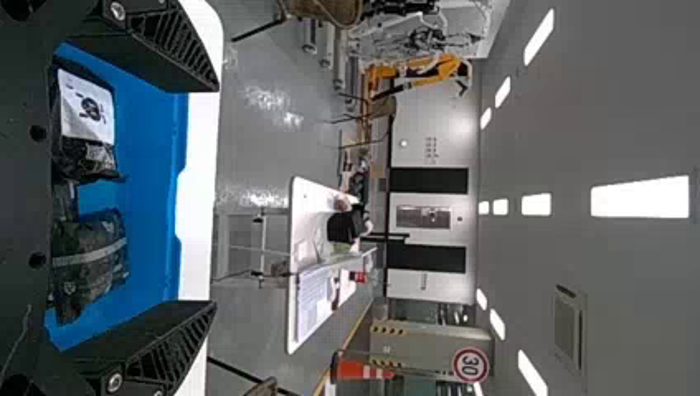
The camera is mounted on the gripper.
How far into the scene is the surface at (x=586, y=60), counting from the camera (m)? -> 3.668 metres
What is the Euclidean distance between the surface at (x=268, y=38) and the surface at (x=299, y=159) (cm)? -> 108.2 centimetres
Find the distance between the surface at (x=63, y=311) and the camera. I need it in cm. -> 29.0 centimetres
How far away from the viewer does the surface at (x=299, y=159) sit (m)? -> 3.293 metres
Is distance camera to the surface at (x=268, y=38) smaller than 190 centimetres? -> no
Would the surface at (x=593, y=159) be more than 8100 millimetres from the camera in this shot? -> no
